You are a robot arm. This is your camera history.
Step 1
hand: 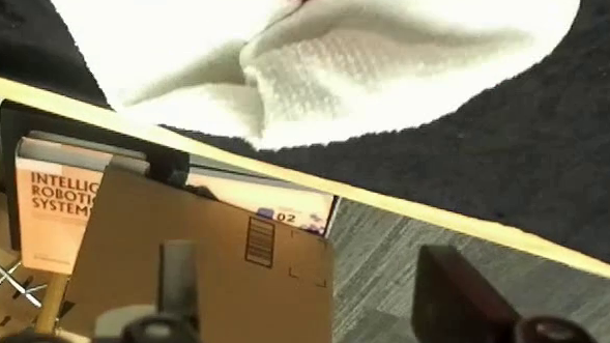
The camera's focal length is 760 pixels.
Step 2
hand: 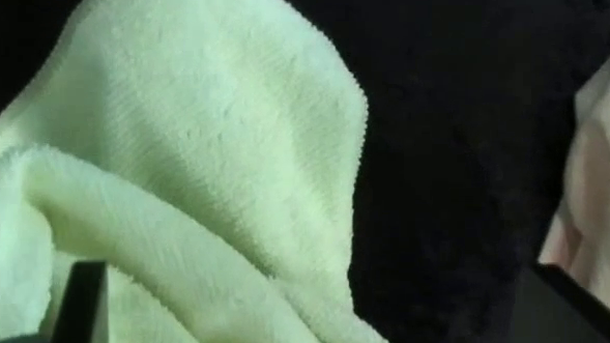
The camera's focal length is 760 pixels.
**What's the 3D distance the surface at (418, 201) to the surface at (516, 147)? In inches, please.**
1.6 inches.

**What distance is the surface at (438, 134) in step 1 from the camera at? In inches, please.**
19.2 inches.

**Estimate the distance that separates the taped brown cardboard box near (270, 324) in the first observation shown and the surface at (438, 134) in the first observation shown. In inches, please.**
19.9 inches.

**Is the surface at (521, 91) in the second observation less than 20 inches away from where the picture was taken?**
Yes.

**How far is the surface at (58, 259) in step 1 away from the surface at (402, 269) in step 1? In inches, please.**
40.0 inches.

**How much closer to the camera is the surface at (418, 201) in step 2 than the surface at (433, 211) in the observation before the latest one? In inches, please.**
10.8 inches.

